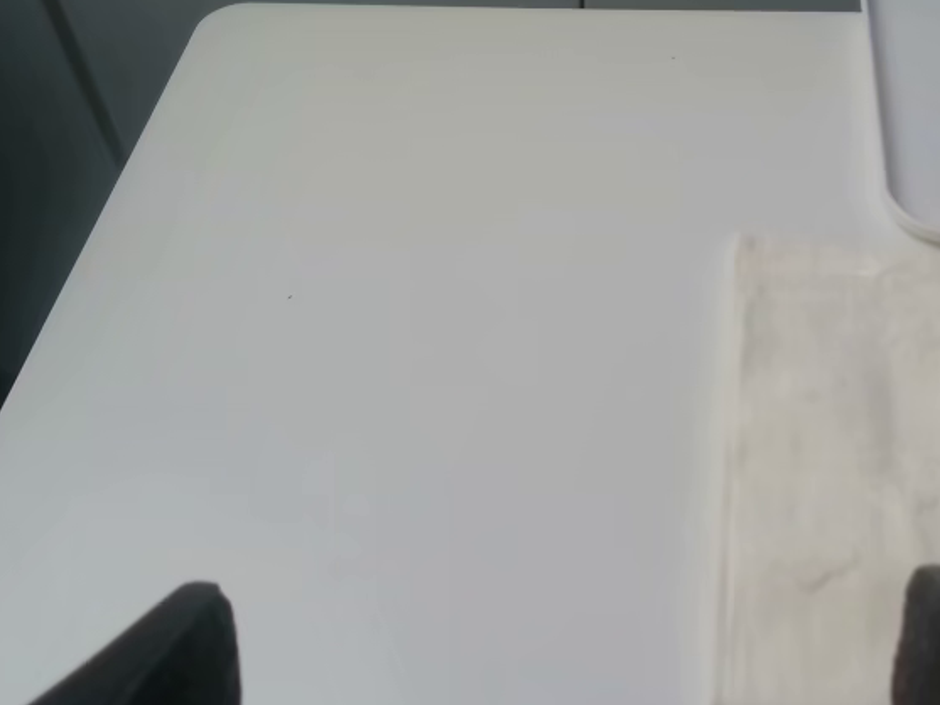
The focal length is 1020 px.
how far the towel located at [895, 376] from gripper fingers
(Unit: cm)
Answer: About 38.9 cm
